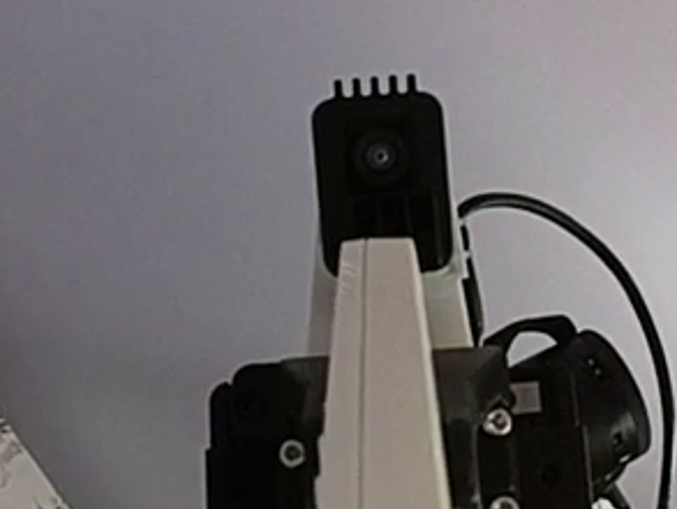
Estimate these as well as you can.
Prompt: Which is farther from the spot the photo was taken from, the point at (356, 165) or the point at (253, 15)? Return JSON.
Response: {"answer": "point at (253, 15)"}

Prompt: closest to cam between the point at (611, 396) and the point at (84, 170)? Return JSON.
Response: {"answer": "point at (611, 396)"}

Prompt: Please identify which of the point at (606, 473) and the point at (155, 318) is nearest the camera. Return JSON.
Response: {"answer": "point at (606, 473)"}

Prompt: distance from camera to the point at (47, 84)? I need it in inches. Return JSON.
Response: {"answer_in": 28.3}

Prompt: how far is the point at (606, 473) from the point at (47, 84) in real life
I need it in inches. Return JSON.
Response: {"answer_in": 25.2}

